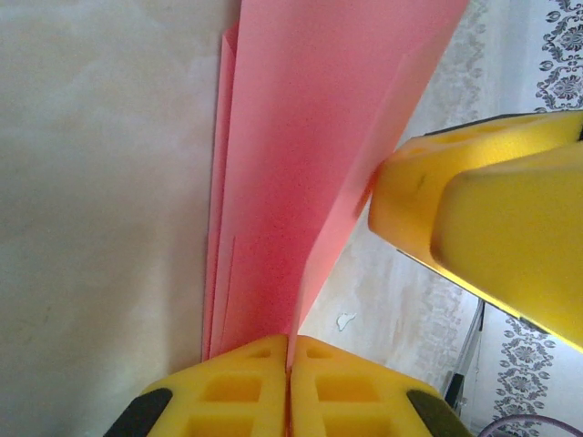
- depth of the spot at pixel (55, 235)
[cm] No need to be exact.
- About 5 cm from the camera.
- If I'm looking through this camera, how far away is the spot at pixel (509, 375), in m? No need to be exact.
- That's 0.61 m.
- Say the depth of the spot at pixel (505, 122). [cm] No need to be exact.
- Somewhere near 10 cm.
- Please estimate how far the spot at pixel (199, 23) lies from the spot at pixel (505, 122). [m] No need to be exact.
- Looks like 0.08 m.
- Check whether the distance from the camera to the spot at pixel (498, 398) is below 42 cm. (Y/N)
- N
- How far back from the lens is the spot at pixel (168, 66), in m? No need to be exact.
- It's roughly 0.07 m from the lens.
